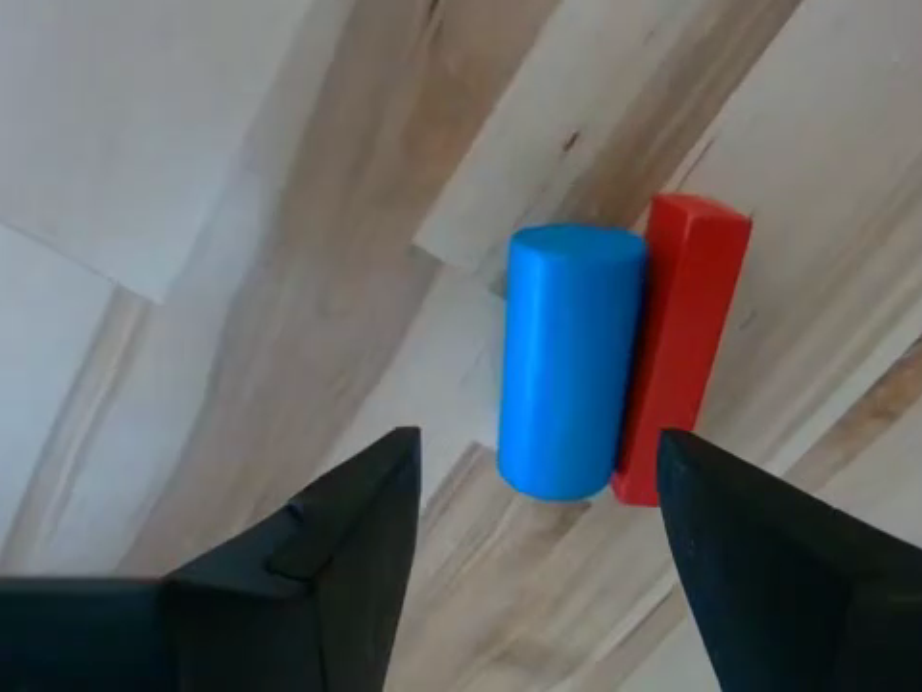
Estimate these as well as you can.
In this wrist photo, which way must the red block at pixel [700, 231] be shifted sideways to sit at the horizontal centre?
left

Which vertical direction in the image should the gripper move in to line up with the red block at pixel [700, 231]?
up

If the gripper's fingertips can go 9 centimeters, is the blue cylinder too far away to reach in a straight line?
no

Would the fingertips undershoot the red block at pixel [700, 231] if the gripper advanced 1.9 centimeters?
yes

